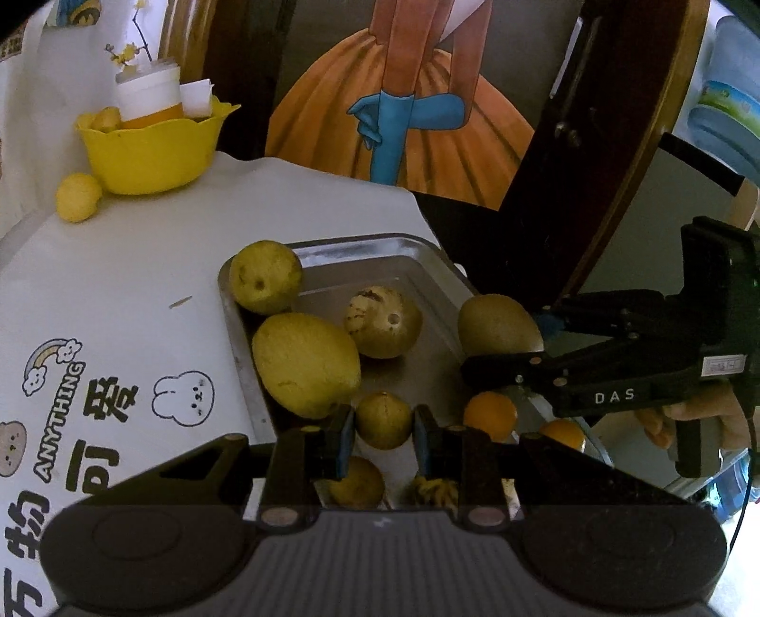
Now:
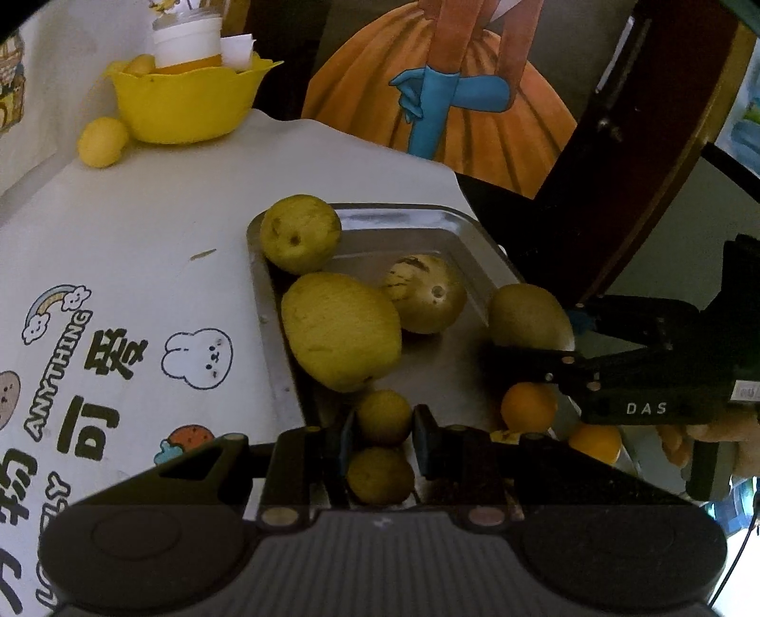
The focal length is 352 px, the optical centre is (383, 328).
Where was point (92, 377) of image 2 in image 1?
[91, 422]
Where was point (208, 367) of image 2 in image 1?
[193, 406]
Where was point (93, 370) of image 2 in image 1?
[91, 416]
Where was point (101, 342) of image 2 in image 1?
[96, 390]
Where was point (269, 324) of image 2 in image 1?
[243, 363]
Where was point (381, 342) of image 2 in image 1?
[341, 373]
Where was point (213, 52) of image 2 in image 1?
[174, 102]
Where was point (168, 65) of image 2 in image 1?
[133, 118]
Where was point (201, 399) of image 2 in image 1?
[189, 435]
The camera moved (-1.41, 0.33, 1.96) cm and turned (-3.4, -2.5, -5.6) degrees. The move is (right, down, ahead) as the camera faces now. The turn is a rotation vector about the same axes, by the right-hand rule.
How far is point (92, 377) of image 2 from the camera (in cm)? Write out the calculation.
Match in image 1: (91, 422)
Lens distortion: too large to triangulate
Depth by eye: about 13.4 cm
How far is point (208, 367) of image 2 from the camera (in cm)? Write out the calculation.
Match in image 1: (193, 406)
Lens distortion: too large to triangulate
Depth by eye: about 16.5 cm
